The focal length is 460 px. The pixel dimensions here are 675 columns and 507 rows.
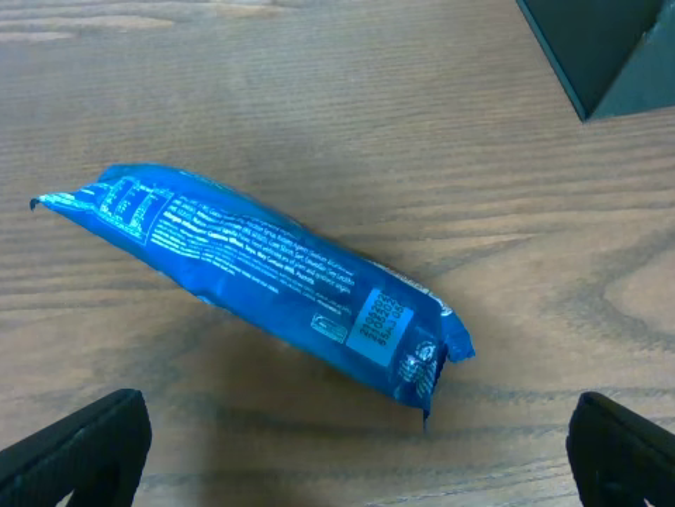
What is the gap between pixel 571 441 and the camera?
0.303 ft

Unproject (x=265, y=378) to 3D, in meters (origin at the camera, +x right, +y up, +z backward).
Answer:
(-0.030, -0.053, -0.195)

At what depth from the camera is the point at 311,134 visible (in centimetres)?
24.7

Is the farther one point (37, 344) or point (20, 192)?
point (20, 192)

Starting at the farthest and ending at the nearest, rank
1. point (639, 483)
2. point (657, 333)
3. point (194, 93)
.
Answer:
point (194, 93) → point (657, 333) → point (639, 483)

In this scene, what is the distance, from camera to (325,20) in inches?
11.14

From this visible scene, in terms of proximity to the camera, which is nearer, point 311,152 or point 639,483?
point 639,483

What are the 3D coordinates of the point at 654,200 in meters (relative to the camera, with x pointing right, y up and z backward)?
(0.161, 0.027, -0.224)

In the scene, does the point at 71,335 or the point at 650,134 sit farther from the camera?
the point at 650,134

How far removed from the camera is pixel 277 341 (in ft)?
0.659

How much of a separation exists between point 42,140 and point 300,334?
188 millimetres

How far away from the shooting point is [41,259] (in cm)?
22.1

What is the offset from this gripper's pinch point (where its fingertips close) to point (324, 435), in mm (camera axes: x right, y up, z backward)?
(-8, -40, -90)

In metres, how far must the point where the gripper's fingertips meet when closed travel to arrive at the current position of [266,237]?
0.094

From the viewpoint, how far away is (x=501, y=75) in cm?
26.1

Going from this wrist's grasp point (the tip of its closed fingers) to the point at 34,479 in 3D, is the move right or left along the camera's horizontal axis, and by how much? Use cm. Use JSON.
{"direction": "left", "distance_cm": 4.7}

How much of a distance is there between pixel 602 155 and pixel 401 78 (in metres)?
0.118

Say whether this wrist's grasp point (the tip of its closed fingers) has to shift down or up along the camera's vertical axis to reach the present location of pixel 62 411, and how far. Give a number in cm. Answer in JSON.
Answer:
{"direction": "down", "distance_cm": 3.2}

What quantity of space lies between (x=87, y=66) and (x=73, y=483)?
26.5 cm

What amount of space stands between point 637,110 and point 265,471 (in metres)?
0.260

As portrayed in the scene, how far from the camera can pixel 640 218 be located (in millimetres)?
220

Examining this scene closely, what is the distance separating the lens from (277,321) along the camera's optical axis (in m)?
0.176

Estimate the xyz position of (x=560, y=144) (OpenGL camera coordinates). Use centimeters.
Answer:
(12.0, 5.9, -24.0)

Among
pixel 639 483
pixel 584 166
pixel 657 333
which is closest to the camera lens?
pixel 639 483

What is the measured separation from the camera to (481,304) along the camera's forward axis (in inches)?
8.06

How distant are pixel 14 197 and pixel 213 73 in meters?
0.123

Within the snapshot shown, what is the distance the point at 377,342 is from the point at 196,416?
86mm
